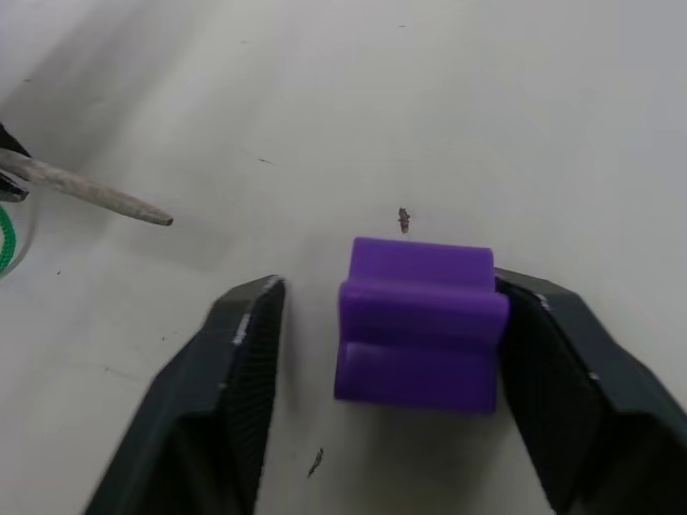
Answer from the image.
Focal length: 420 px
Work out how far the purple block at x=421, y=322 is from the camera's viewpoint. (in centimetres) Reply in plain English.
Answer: The purple block at x=421, y=322 has a depth from the camera of 8.2cm.
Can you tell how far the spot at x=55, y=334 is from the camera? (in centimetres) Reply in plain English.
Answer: The range from the camera to the spot at x=55, y=334 is 10.5cm.
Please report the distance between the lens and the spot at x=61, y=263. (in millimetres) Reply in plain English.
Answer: In this image, the depth of the spot at x=61, y=263 is roughly 115mm.
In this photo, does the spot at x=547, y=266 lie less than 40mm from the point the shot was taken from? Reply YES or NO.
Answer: NO
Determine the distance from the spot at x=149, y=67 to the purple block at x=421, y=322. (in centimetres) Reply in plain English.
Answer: The distance from the spot at x=149, y=67 to the purple block at x=421, y=322 is 13.2cm.
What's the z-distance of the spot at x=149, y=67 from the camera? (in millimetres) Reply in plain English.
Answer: From the lens, the spot at x=149, y=67 is about 147mm away.
